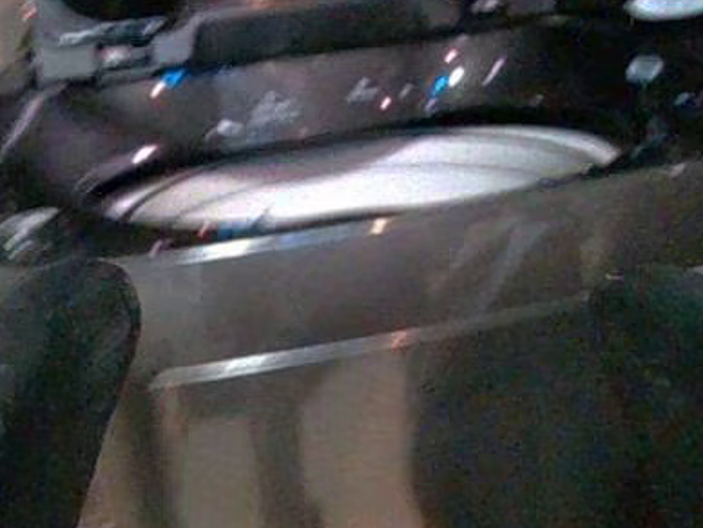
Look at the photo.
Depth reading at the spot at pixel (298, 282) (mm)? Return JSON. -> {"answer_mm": 310}
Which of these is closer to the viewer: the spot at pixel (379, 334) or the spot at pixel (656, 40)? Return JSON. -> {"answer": "spot at pixel (379, 334)"}
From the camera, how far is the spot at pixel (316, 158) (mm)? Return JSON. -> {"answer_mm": 762}
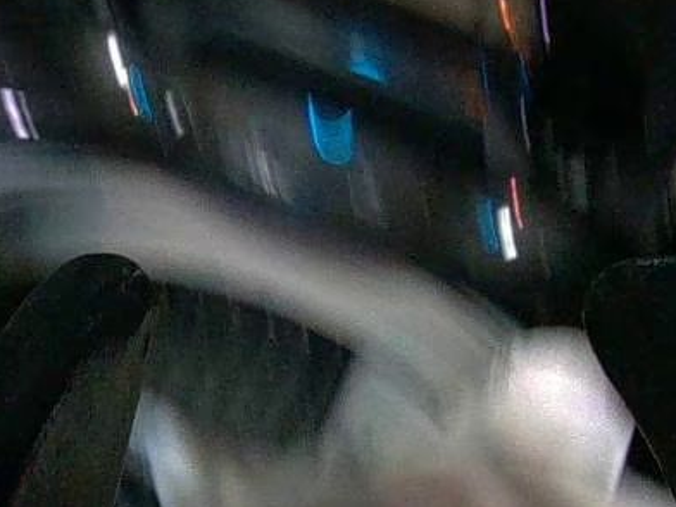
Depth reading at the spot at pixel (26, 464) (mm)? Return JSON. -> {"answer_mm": 60}
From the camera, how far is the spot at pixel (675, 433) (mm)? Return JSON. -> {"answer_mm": 84}
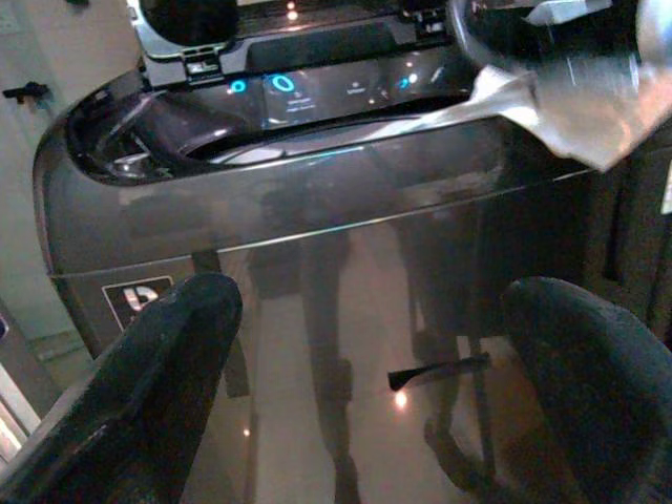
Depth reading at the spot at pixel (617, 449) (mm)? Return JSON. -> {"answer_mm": 62}
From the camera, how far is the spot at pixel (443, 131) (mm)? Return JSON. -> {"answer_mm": 281}
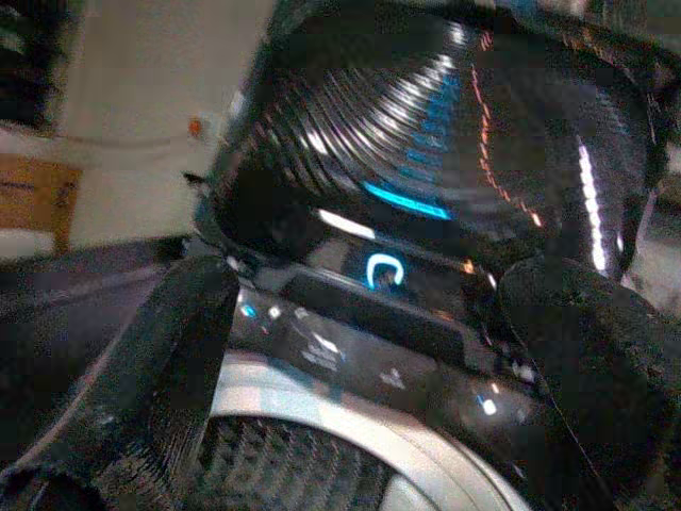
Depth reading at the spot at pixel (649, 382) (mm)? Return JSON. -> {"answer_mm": 61}
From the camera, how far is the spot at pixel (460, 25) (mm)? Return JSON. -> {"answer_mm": 480}
